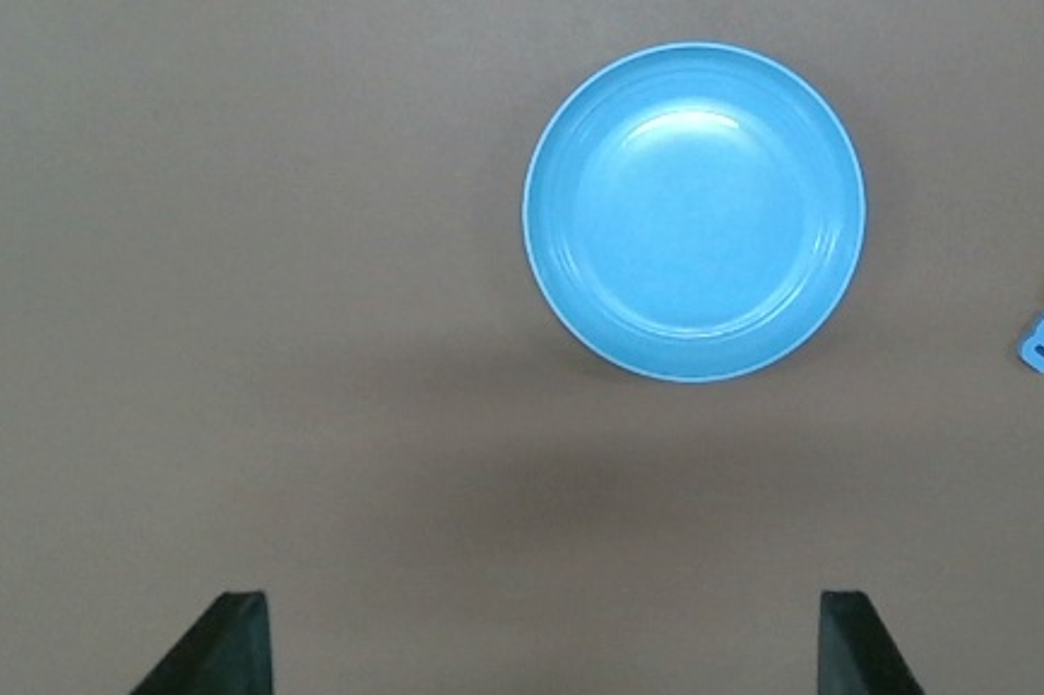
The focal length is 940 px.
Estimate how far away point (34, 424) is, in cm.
59.0
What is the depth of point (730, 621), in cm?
59.9
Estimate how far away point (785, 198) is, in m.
0.554
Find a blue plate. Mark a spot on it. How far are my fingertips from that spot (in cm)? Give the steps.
Where the fingertips would meet: at (548, 613), depth ≈ 16.4 cm
Blue plate: at (691, 188), depth ≈ 55.5 cm
Forward = object depth - fingertip depth = 55.5 - 16.4 = 39.1 cm
Right of the fingertips ≈ 6.1 cm
Down from the fingertips ≈ -10.5 cm
Straight-line distance = sqrt(forward^2 + right^2 + down^2) = sqrt(39.1^2 + 6.1^2 + (-10.5)^2) = 40.9 cm
